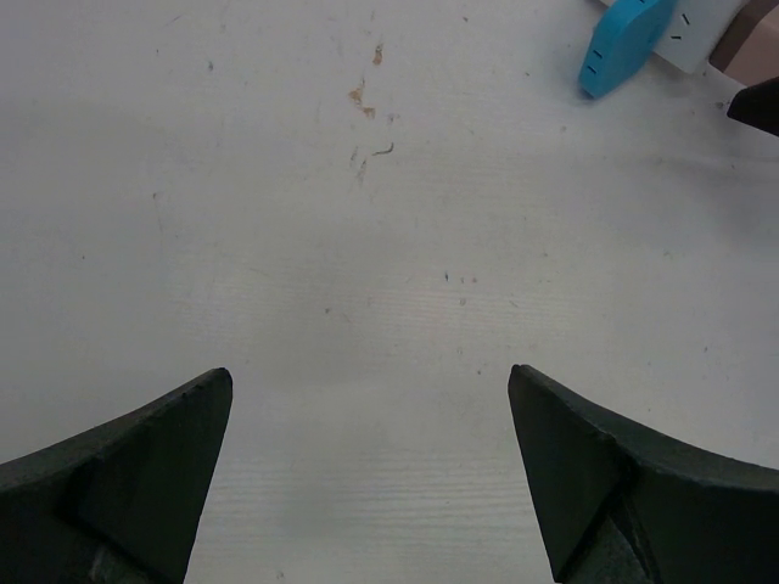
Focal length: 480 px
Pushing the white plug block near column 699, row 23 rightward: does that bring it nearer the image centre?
No
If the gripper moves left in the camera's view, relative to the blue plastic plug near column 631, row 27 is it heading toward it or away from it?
Away from it
